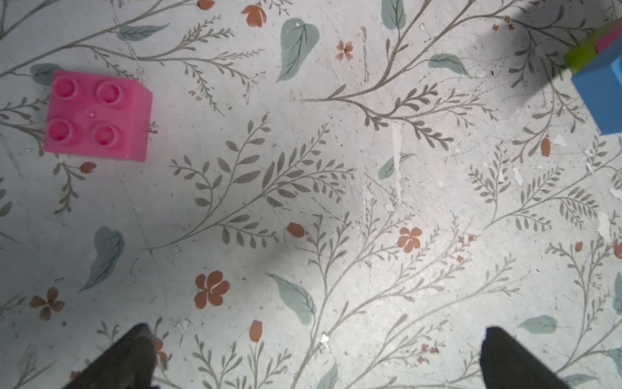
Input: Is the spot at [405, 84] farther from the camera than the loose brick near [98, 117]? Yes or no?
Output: yes
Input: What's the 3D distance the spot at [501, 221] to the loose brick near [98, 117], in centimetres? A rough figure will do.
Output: Just about 21 centimetres.
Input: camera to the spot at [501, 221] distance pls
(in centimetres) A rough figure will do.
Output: The depth is 18 centimetres.
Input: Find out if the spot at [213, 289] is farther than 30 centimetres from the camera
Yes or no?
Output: no
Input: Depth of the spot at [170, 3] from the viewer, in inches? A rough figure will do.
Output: It's about 6 inches away.
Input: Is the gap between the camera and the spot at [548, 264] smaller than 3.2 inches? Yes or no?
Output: no
